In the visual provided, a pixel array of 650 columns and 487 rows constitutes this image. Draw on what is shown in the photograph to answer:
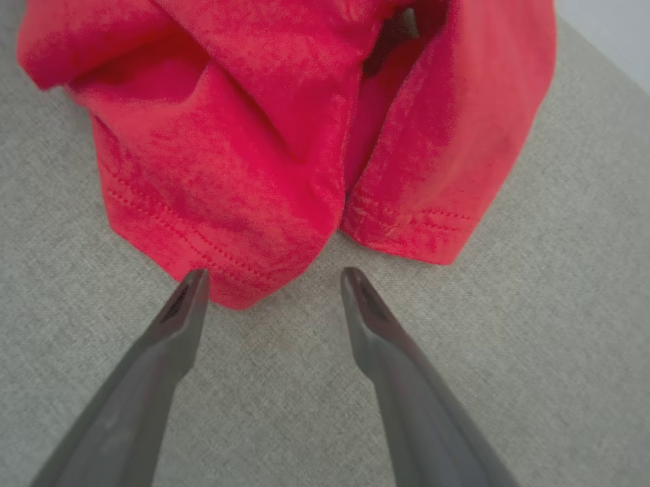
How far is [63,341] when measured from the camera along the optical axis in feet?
0.32

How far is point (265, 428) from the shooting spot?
0.351 feet

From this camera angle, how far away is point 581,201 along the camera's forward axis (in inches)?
6.72

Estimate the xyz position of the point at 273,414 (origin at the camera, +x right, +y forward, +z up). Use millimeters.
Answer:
(-17, 109, -57)

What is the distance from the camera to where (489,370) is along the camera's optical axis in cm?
13.1

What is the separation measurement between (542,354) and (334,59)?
0.438 ft

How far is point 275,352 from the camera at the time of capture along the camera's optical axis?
0.371 ft

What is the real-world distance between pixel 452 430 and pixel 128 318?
0.10 m

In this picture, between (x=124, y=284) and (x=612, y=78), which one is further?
(x=612, y=78)

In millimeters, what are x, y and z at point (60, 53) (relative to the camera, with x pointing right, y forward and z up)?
(-72, 80, 52)

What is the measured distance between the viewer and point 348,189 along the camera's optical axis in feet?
0.39

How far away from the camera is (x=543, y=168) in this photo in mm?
170

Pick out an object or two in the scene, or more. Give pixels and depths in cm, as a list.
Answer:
- garment [259,135]: 9.2 cm

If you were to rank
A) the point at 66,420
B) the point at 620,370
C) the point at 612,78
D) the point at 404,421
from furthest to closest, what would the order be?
the point at 612,78
the point at 620,370
the point at 66,420
the point at 404,421

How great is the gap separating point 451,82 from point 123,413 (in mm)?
103

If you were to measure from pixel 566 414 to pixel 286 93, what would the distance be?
15.4 cm

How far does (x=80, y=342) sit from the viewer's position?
9.9 centimetres

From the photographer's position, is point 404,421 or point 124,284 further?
point 124,284
